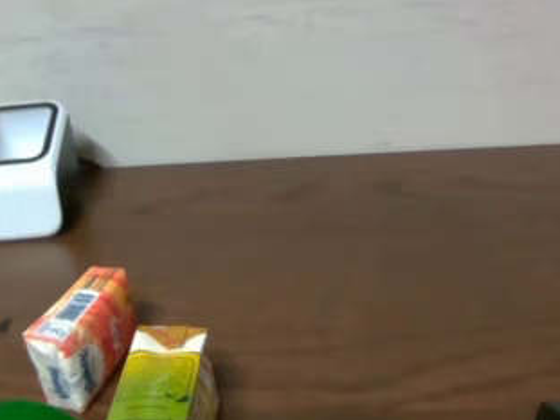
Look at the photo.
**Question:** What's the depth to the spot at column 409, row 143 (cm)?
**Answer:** 61.7

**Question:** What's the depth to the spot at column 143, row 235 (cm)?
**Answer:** 49.0

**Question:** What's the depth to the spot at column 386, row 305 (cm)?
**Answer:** 39.4

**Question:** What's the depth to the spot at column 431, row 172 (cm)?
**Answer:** 57.7

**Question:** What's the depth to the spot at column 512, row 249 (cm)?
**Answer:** 45.1

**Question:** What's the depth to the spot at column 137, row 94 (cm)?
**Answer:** 58.6

